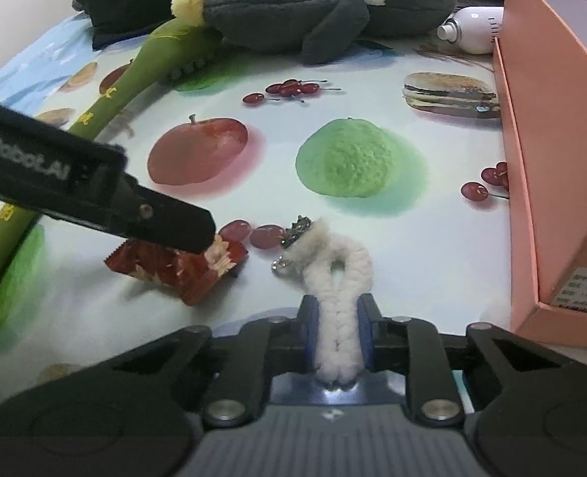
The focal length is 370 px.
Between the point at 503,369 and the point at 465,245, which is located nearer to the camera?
the point at 503,369

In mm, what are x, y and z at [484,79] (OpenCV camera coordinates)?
(195, -164, 316)

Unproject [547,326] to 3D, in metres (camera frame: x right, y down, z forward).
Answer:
(0.113, 0.042, 0.134)

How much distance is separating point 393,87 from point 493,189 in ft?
0.492

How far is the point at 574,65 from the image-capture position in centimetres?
10.9

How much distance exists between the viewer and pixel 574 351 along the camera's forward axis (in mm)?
138

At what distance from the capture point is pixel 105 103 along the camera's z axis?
0.961 feet

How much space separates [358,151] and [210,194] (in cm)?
10.9

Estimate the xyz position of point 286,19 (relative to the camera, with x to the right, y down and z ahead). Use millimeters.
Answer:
(-12, -211, 310)

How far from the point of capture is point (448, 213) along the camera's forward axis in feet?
0.686

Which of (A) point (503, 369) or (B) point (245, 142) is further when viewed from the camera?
(B) point (245, 142)

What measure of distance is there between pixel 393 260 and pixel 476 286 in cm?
4.7

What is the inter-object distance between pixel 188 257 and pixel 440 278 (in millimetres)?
129

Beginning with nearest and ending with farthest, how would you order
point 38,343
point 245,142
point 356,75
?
1. point 38,343
2. point 245,142
3. point 356,75

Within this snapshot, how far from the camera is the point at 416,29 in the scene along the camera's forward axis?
34.8 centimetres

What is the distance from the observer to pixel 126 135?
309 millimetres

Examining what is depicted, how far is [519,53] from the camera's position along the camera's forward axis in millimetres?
216

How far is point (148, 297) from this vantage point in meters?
0.194

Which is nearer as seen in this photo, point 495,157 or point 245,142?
point 495,157

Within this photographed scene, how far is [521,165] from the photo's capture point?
0.186 metres

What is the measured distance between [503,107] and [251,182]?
219 mm

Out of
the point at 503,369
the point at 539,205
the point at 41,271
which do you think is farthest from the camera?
the point at 41,271

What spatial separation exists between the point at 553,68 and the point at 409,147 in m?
0.126
